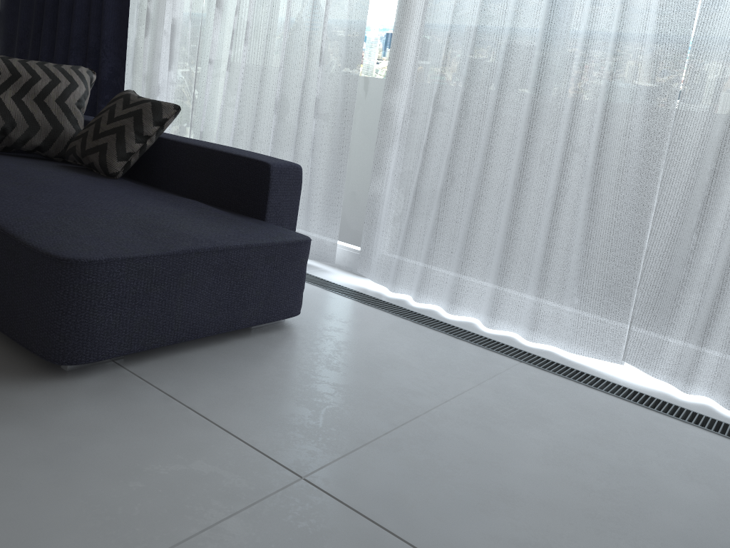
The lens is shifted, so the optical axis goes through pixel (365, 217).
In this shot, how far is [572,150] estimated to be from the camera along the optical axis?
7.01ft

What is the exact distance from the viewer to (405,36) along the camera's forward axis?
2.54 meters

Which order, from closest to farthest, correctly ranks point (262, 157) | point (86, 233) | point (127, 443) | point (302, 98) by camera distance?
1. point (127, 443)
2. point (86, 233)
3. point (262, 157)
4. point (302, 98)

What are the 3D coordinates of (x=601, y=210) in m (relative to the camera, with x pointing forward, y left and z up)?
(2.08, -0.78, 0.03)

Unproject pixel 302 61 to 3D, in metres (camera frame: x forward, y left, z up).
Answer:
(2.97, 0.29, 0.74)

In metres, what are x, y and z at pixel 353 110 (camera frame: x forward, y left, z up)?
(2.76, 0.05, 0.47)

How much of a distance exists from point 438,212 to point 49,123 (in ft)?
5.52

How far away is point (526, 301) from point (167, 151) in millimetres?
1501

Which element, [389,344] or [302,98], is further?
[302,98]

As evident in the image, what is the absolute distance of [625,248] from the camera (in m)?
2.05

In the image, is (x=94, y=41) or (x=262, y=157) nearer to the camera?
(x=262, y=157)

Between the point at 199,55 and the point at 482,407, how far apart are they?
2492 millimetres

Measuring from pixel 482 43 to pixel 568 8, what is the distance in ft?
1.04

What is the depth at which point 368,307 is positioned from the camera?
2384 millimetres

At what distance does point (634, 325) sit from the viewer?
2.04 m

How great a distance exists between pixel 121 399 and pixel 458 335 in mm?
1194

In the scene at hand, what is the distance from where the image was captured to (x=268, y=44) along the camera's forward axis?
9.99 ft

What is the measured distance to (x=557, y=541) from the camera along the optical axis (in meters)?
1.13

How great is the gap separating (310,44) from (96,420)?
202 centimetres

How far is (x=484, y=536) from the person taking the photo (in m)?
1.12

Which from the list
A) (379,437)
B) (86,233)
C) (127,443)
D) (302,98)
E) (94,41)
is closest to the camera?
(127,443)

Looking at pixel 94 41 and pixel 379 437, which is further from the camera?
pixel 94 41

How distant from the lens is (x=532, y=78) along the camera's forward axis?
7.24 ft
